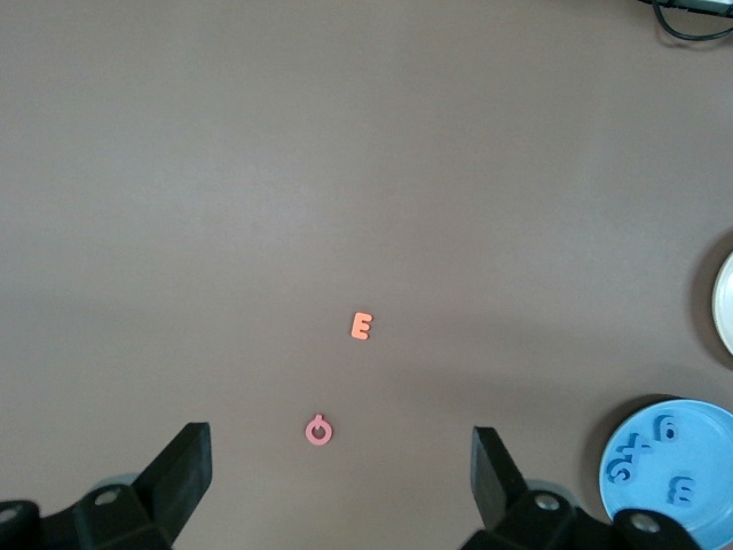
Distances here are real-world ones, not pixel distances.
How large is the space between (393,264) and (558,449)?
31.8 cm

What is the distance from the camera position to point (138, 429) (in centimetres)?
57.4

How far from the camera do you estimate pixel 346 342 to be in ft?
1.847

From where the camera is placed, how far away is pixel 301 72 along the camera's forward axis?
54.7 centimetres

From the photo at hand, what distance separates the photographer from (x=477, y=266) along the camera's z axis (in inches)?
21.84

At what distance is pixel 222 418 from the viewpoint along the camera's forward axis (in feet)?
1.875

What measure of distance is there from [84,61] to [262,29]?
22.9cm

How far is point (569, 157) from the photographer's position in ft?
1.791

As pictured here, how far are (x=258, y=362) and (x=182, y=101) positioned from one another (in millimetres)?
342

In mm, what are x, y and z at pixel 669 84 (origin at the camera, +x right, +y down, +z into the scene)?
(367, -240, 539)

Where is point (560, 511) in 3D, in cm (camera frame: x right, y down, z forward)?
(4.4, 5.3, 10.1)

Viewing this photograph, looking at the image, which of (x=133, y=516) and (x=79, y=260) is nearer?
(x=133, y=516)

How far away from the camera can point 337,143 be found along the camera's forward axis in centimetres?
55.1

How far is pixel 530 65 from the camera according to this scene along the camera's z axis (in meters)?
0.541

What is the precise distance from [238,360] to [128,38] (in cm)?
42.6

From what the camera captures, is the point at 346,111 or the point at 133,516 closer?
the point at 133,516

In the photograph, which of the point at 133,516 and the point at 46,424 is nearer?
the point at 133,516

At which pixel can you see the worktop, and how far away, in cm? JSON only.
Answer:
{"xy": [343, 171], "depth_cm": 55.2}
